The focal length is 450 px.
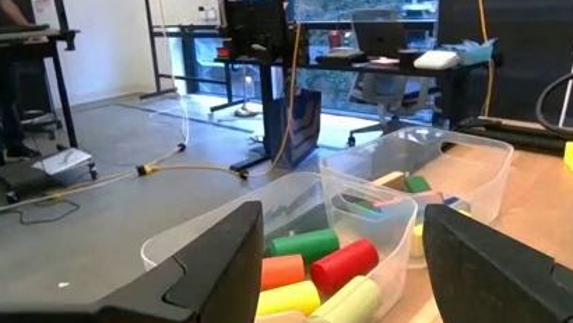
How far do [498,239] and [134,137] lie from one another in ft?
13.37

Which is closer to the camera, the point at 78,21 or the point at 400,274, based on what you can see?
the point at 400,274

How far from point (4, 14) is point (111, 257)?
5.300 feet

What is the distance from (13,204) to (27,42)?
37.15 inches

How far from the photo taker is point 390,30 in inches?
92.04

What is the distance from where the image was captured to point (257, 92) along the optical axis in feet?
14.34

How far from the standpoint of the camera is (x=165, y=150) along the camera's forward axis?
139.56 inches

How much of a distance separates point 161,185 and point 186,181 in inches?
6.26

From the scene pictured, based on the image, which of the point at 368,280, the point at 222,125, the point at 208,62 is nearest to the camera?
the point at 368,280

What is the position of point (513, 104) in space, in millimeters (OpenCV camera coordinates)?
(1464, -370, 2880)

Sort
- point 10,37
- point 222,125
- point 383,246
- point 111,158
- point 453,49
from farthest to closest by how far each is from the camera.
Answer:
point 222,125
point 111,158
point 10,37
point 453,49
point 383,246

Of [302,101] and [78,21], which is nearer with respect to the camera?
[302,101]

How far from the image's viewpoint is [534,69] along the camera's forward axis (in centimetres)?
275.3

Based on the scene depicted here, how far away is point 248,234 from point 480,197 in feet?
1.51

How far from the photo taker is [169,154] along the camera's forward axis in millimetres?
3430

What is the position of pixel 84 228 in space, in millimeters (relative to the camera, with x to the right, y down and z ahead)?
(-1056, 350, 2378)

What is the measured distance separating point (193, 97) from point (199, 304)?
4898 millimetres

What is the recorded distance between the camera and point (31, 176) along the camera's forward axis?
285.9 cm

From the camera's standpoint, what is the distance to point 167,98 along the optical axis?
4.99m

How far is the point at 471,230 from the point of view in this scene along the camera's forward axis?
88 millimetres

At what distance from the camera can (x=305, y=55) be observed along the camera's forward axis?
2516mm

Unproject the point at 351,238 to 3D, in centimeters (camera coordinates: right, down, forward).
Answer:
(6.1, 7.3, 43.1)

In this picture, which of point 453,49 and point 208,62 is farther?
point 208,62
